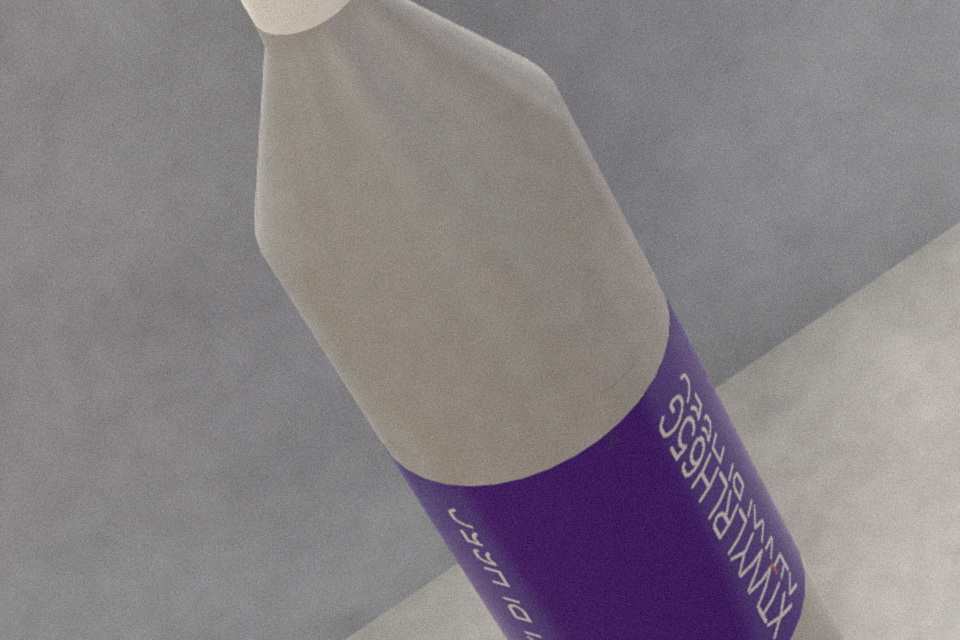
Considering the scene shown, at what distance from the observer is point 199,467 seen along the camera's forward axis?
3.304 ft

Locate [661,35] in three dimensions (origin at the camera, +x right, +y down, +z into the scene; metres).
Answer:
(0.056, -0.087, 0.996)

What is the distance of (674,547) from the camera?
0.89 metres

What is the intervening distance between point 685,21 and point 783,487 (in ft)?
0.51

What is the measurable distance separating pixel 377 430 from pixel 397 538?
18.5cm

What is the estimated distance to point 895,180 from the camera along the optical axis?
1.07 m

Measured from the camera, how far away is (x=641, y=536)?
884 millimetres

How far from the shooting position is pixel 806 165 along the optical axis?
1047 millimetres

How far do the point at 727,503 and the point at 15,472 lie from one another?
0.728ft

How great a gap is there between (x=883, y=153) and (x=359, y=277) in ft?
0.97

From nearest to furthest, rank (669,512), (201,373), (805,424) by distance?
(669,512) < (201,373) < (805,424)

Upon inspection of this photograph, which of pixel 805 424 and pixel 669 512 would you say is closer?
pixel 669 512

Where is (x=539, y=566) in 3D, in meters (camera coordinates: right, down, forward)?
(0.016, 0.067, 0.887)

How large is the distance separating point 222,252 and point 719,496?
0.17m

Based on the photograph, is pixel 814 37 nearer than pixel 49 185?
No

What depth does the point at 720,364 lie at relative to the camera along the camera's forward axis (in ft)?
3.53

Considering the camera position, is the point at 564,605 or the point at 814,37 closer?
the point at 564,605

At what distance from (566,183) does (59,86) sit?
170 millimetres

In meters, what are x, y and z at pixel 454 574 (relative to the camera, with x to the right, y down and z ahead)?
(-0.008, 0.084, 1.070)

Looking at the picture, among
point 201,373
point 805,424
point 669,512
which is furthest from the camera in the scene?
point 805,424

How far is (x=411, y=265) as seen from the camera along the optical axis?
81.0cm

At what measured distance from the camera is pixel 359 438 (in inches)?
40.47

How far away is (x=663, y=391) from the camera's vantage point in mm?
872
